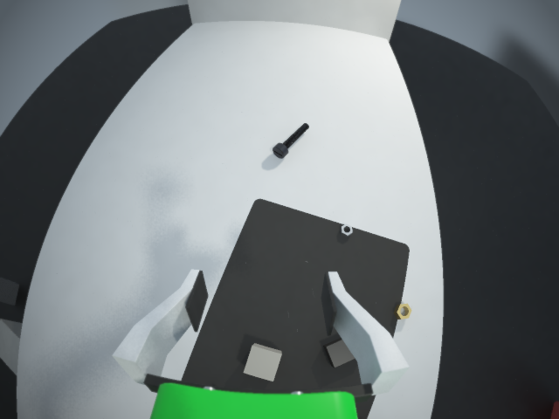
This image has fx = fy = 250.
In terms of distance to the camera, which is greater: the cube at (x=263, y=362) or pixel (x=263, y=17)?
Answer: pixel (x=263, y=17)
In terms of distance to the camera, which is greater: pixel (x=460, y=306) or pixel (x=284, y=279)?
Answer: pixel (x=460, y=306)
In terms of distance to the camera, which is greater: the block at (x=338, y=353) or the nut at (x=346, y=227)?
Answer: nut
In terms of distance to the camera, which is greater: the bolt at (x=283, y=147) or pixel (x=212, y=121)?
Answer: pixel (x=212, y=121)
